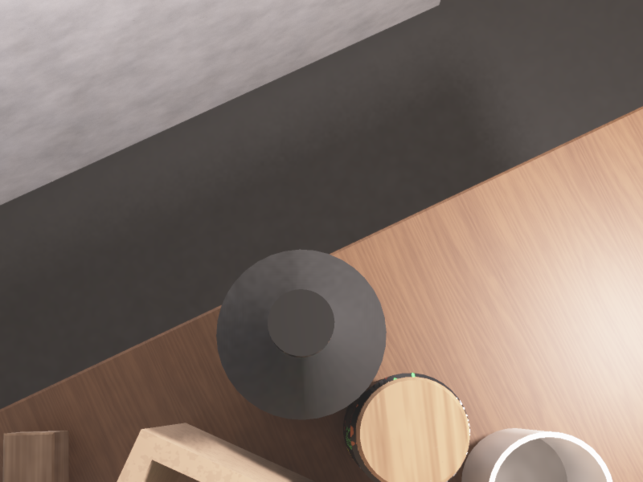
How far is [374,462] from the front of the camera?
2.123 ft

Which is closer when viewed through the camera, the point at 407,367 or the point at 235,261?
the point at 407,367

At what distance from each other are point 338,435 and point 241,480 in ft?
0.748

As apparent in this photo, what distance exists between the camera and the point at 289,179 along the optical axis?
4.759ft

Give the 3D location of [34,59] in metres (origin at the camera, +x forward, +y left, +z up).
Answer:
(1.049, 0.271, 0.171)

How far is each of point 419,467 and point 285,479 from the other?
3.54 inches

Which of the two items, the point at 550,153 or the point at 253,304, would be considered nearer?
the point at 253,304

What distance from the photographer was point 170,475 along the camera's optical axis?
2.367 feet

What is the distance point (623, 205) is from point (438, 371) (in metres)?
0.186

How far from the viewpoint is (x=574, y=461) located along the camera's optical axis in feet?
2.469

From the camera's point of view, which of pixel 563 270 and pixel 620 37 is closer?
pixel 563 270

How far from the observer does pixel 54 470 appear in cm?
74.4

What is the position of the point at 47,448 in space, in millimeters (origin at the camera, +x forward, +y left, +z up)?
(745, 183, -139)

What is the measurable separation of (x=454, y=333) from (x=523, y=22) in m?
0.787

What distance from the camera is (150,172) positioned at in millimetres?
1449

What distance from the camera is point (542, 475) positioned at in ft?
2.596

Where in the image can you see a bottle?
[301,334]

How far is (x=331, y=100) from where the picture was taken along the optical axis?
1467mm
